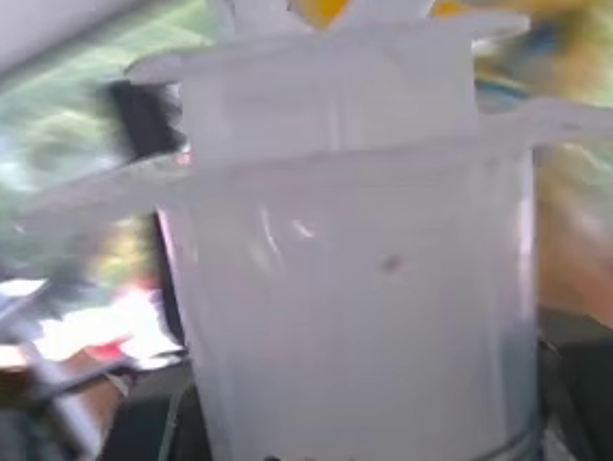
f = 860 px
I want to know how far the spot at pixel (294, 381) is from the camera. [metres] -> 0.077 m.
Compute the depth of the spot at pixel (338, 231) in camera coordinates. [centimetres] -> 7.4 cm.
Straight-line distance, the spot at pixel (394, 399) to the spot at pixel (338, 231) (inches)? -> 0.6 in.
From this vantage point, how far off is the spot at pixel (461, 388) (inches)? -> 3.0 in.
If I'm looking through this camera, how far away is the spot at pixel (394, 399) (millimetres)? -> 76 mm.
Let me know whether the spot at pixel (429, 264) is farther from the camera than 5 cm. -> Yes.
